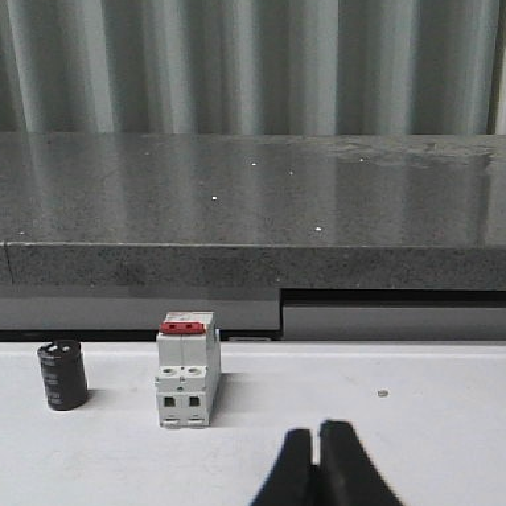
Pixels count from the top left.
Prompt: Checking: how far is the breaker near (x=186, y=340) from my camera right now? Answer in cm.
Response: Roughly 46.0 centimetres.

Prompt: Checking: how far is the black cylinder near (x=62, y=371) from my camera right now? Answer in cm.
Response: Roughly 47.9 centimetres.

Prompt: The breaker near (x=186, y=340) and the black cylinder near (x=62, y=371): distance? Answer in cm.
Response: Straight line: 9.9 centimetres.

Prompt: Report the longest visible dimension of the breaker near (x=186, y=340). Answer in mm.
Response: Roughly 83 millimetres at its longest.

